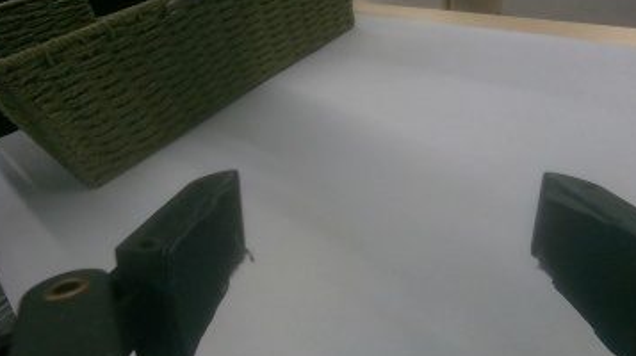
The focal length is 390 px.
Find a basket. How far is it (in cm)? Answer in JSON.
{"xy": [152, 66], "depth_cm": 34.2}
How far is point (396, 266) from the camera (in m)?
0.226
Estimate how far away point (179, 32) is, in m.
0.351
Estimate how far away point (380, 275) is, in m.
0.224
